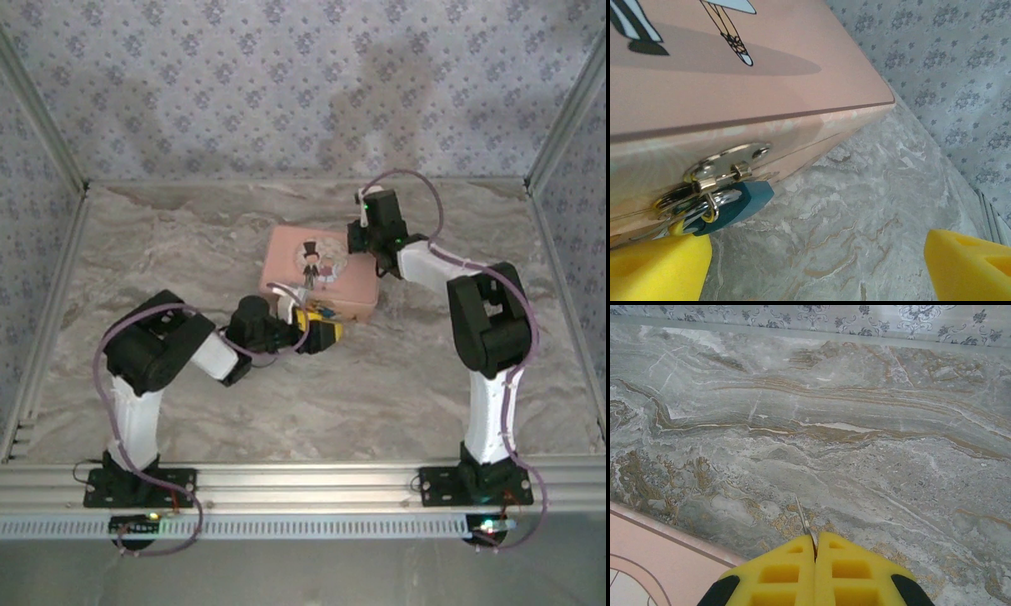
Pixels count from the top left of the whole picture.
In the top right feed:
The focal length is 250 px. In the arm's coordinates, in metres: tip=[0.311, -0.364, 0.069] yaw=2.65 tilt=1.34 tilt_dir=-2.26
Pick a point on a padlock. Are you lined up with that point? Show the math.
Padlock: at (744, 199)
Spot straight below the gripper: (751, 279)
Error right in the picture ≈ -0.034 m
Error up in the picture ≈ 0.001 m
Picture right, in the arm's axes = (cos(yaw), sin(yaw)) = (cos(2.65), sin(2.65)) = (-0.882, 0.472)
Picture up, in the arm's axes = (-sin(yaw), cos(yaw)) = (-0.472, -0.882)
Move = error right × picture right + error up × picture up = -0.034 × (-0.882, 0.472) + 0.001 × (-0.472, -0.882) = (0.030, -0.017) m
Goal = tip + move = (0.311, -0.364) + (0.030, -0.017) = (0.341, -0.381) m
Length of the move = √(0.030² + (-0.017)²) = 0.034 m
Lined up (within 0.02 m)? 0.034 ≥ 0.02, so no
